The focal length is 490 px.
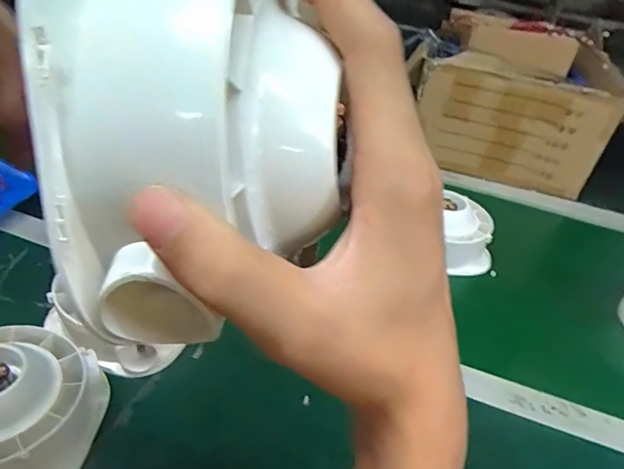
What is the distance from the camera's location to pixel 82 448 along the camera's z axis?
364 mm

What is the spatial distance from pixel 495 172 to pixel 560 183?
10.1cm

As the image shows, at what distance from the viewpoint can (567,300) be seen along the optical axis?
874 millimetres

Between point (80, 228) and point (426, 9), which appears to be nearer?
point (80, 228)

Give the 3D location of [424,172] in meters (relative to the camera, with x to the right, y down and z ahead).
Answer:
(0.034, -0.018, 0.151)

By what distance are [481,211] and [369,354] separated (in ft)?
1.890

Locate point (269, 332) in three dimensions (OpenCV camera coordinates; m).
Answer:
(-0.011, 0.026, 0.129)

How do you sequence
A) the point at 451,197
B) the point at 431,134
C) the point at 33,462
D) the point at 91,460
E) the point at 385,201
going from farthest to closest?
1. the point at 431,134
2. the point at 451,197
3. the point at 91,460
4. the point at 33,462
5. the point at 385,201

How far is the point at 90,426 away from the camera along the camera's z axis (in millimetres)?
380

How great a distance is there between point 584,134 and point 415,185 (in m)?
0.724

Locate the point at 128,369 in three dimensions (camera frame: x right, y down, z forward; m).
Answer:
(-0.167, 0.124, 0.437)

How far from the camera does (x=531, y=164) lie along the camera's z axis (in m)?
0.788

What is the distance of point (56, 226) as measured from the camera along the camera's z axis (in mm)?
126

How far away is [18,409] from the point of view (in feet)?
1.101

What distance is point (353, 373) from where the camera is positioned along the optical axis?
5.76 inches

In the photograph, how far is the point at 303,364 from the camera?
140 millimetres

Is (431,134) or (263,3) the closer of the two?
(263,3)

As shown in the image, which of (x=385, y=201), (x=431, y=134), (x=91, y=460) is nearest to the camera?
(x=385, y=201)

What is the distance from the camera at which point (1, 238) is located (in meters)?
0.570

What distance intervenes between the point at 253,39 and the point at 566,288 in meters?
0.877

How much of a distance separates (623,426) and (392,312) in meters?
0.438

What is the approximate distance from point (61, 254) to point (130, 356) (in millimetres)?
345

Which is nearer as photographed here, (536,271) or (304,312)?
(304,312)
